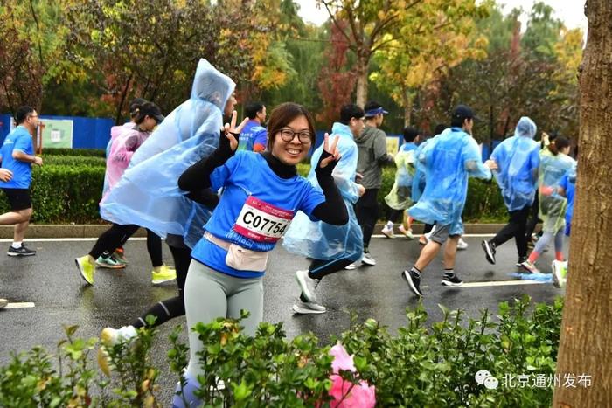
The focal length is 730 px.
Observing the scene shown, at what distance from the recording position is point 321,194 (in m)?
3.72

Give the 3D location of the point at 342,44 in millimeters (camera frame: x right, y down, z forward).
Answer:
(1338, -5868, 27094)

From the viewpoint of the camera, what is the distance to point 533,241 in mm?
11609

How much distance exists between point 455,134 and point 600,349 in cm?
493

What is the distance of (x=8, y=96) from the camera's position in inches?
741

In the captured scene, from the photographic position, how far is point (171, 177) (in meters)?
4.28

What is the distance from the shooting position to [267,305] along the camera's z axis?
6633 millimetres

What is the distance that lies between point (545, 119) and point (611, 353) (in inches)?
794

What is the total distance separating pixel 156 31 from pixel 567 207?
822 cm

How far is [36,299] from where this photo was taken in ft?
20.7

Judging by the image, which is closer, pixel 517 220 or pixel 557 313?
pixel 557 313

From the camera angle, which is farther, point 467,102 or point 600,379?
point 467,102

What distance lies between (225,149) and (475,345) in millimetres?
1471

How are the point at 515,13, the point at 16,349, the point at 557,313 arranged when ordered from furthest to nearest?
the point at 515,13 → the point at 16,349 → the point at 557,313

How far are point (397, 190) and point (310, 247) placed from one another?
4800 mm

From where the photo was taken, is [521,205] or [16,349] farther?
[521,205]

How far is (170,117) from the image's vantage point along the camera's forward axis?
4480 millimetres

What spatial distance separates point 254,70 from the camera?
21.5 meters

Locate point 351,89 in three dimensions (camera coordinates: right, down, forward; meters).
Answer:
(1.70, -4.25, 27.25)

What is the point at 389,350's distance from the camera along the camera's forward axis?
3051 millimetres

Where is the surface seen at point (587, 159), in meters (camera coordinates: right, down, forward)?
(0.98, -0.16, 2.55)

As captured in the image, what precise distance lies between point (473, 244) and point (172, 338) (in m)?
8.85

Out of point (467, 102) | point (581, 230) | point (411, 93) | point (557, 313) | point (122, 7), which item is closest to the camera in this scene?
point (581, 230)
